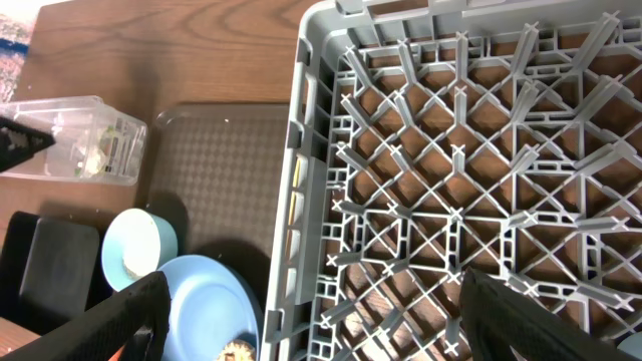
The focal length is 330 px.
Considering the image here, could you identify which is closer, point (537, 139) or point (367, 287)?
point (537, 139)

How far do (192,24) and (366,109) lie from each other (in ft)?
1.247

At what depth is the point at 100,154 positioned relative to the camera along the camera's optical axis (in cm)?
49.9

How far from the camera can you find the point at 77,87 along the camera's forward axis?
0.682 meters

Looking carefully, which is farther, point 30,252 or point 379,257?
point 30,252

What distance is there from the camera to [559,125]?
0.311 m

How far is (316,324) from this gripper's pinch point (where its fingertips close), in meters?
0.308

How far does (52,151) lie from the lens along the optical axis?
65.7cm

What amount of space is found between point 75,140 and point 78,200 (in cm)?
12.0

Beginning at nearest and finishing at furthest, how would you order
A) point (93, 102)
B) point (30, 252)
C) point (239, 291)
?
point (239, 291) → point (93, 102) → point (30, 252)

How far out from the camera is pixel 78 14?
2.419ft

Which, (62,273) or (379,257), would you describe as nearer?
(379,257)

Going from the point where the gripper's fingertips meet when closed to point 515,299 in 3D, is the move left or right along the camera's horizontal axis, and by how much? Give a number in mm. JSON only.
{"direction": "right", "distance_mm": 49}

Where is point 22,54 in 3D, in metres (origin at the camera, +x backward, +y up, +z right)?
(-0.804, 0.309, -0.734)

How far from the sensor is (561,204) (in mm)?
302

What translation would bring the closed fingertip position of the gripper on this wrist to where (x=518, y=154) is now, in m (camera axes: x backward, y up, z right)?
(-0.189, 0.056, 0.176)

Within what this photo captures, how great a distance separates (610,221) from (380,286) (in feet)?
0.683

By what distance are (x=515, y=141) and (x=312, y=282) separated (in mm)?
259

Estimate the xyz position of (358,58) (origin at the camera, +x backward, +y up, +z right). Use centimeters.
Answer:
(-34.6, 12.8, 4.4)

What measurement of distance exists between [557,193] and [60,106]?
72.9 cm

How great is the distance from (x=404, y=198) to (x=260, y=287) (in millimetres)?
215

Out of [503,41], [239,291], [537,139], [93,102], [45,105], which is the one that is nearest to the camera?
[537,139]

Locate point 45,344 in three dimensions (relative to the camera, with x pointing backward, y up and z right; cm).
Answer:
(-6.1, -3.2, -5.2)

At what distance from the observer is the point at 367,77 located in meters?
0.383

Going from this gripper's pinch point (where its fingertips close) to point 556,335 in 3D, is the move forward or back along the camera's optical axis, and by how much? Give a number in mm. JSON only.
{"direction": "back", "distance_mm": 29}

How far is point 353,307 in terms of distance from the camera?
0.349 m

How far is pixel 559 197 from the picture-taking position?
11.93 inches
